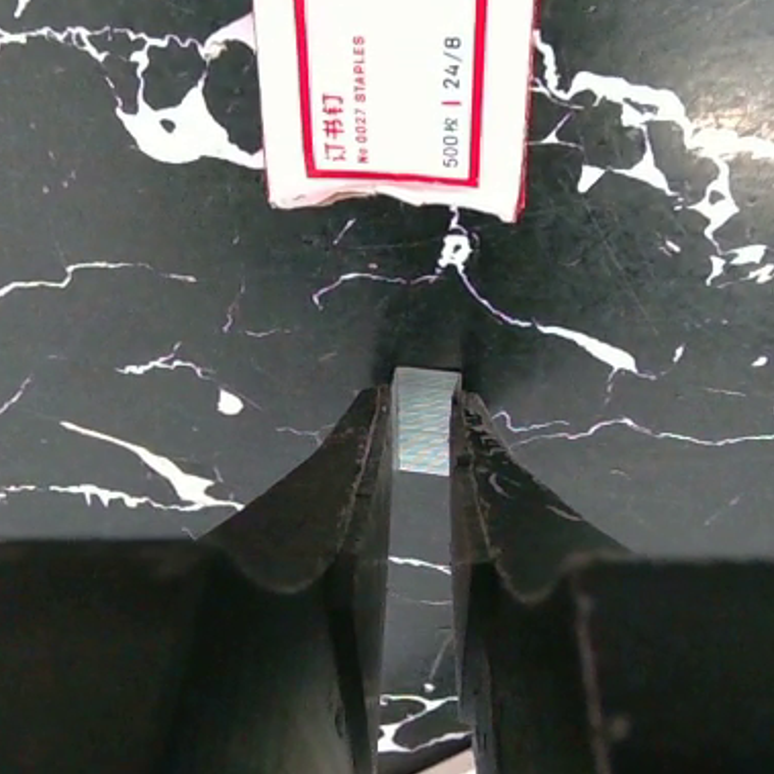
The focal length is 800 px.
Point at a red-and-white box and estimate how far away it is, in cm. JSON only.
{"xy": [387, 56], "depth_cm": 11.1}
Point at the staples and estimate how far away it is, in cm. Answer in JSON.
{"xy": [423, 423], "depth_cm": 15.5}
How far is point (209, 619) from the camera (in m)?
0.038
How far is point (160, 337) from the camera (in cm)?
15.4
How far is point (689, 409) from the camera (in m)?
0.147
